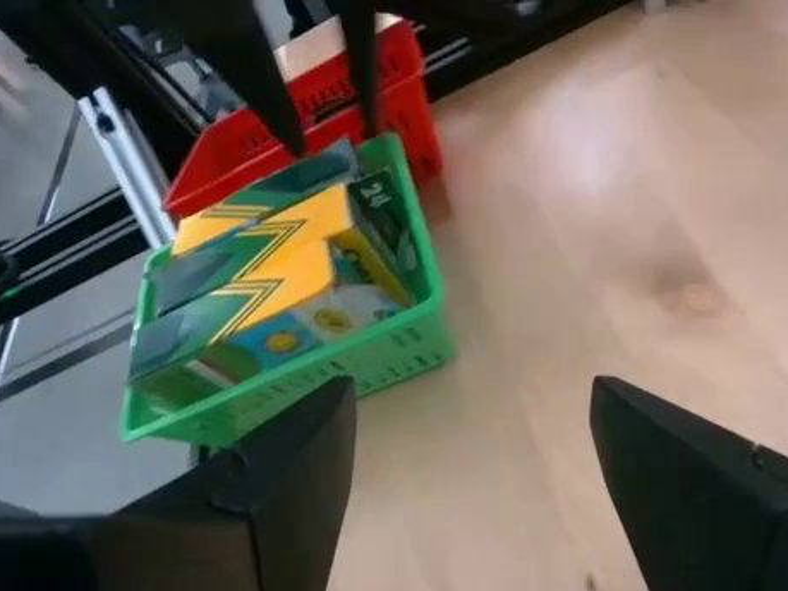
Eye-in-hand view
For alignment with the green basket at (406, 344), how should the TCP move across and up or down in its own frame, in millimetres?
20 mm left; 42 mm down
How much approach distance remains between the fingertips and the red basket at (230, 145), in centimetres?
28.6 cm
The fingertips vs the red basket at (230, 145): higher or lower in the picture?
Lower
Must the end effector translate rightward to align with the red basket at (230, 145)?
No
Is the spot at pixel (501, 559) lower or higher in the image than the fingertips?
Lower
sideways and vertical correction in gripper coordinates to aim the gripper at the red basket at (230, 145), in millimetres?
142 mm left; 26 mm up
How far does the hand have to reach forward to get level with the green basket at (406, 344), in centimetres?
11.8 cm
